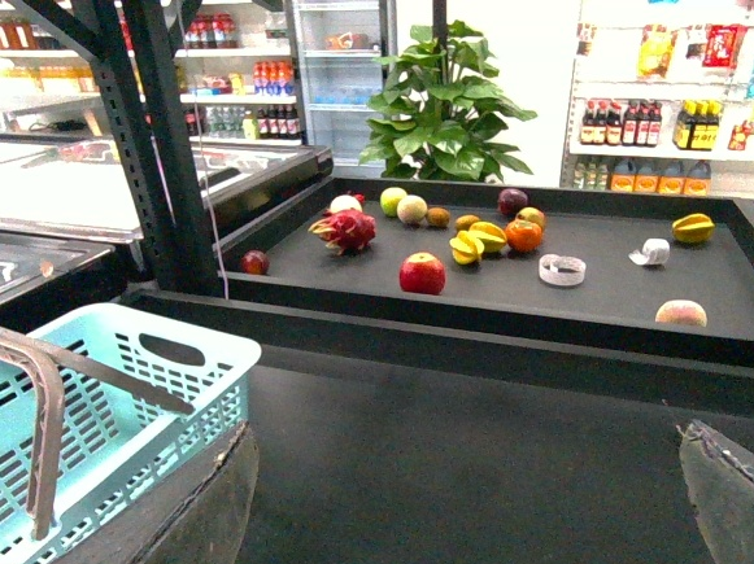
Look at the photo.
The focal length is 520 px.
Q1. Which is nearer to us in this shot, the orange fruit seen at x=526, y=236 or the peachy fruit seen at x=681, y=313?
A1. The peachy fruit

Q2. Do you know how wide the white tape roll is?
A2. 0.094 metres

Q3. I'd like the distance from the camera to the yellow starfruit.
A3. 1.169 metres

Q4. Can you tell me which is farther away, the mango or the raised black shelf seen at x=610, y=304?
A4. The mango

